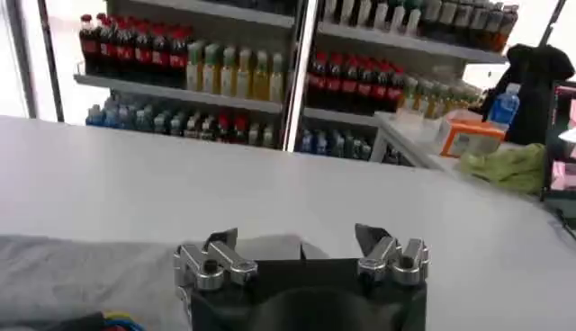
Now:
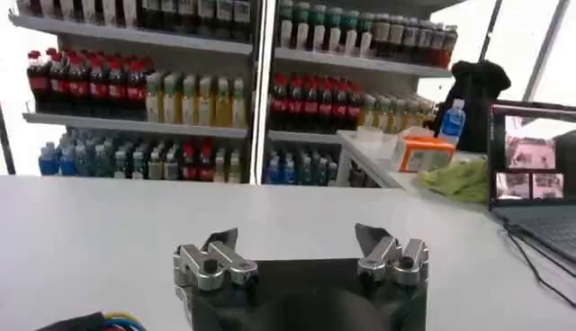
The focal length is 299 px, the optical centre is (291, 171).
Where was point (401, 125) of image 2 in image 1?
[443, 111]
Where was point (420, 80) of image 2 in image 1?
[468, 65]
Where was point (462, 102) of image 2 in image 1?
[517, 86]
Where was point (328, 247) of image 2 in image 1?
[367, 217]
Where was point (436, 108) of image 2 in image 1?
[483, 95]
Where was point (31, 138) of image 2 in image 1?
[79, 100]
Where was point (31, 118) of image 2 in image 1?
[80, 79]
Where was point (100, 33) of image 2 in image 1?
[146, 0]
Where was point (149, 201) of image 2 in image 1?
[191, 157]
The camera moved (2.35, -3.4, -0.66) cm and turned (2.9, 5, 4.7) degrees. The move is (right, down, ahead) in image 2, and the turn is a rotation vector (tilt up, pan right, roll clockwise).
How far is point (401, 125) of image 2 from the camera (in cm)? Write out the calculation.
In image 1: (443, 111)
Lens distortion: small
With the camera's turn undone = (443, 111) rotated by (-2.9, -5, -4.7) degrees = (406, 118)
Parallax in y = 118 − 125 = -7 px, too small to triangulate
Depth ≈ 147.1 cm
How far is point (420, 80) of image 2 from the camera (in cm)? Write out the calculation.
In image 1: (468, 65)
Lens distortion: small
With the camera's turn undone = (468, 65) rotated by (-2.9, -5, -4.7) degrees = (424, 74)
Parallax in y = 74 − 80 = -6 px, too small to triangulate
Depth ≈ 175.1 cm
